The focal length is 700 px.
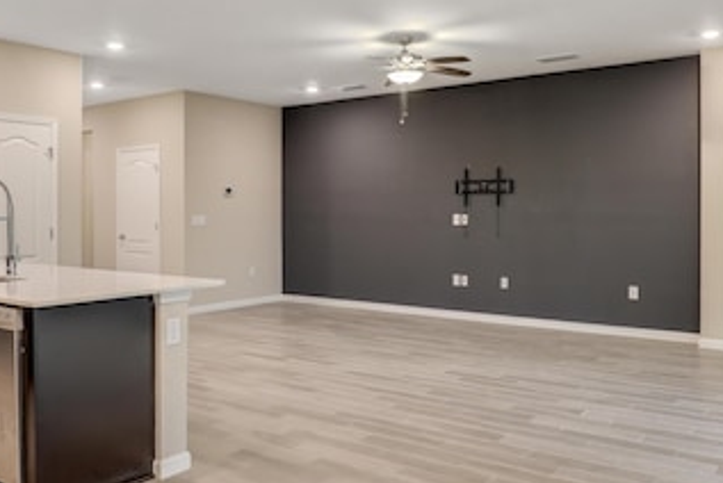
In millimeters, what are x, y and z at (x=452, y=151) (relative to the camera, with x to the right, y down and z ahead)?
(1064, -1098, 8535)

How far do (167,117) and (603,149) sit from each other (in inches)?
202

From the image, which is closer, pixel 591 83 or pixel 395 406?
pixel 395 406

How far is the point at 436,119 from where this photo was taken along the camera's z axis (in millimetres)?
8646

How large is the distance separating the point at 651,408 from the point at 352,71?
14.8 ft

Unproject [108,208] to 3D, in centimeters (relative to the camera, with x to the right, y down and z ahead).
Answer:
(-351, -46, 940)

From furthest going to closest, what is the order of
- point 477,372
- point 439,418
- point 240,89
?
point 240,89 → point 477,372 → point 439,418

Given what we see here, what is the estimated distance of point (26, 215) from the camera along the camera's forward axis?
5980mm

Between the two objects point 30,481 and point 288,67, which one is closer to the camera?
point 30,481

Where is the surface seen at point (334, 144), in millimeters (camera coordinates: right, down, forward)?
(-401, -1330, 9494)

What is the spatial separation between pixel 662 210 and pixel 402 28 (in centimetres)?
332

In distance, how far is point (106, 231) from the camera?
30.9ft

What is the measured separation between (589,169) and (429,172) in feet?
6.22

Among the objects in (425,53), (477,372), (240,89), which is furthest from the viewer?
(240,89)

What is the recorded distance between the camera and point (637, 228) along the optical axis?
24.4 feet

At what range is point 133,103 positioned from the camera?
9.09 meters

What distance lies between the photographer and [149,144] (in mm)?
8861

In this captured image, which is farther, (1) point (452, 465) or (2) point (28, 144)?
(2) point (28, 144)

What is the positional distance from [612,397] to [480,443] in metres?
1.49

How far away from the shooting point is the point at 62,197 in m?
6.34

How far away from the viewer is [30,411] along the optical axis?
2860 mm

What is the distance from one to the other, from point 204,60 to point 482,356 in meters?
3.91

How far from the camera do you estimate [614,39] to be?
21.0 ft
